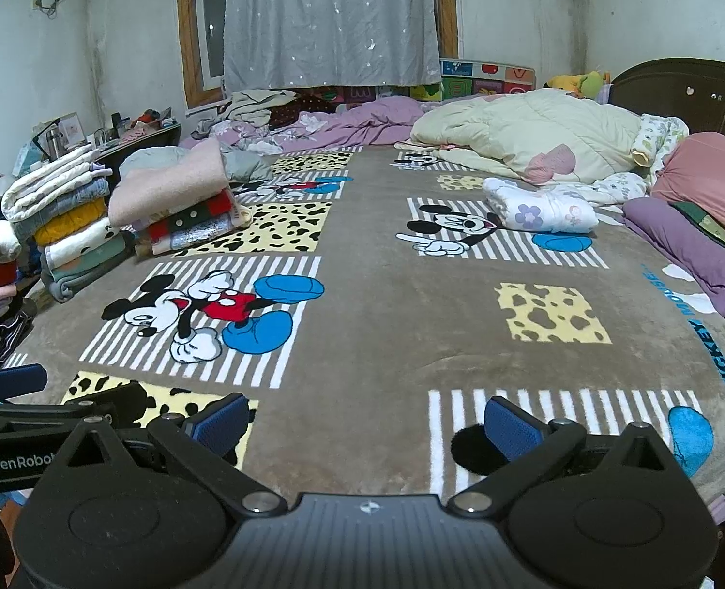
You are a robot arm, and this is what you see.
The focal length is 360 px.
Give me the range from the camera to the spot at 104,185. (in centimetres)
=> 56.6 centimeters
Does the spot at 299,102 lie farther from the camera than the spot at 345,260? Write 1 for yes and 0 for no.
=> 1
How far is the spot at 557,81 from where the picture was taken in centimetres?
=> 138.4 centimeters
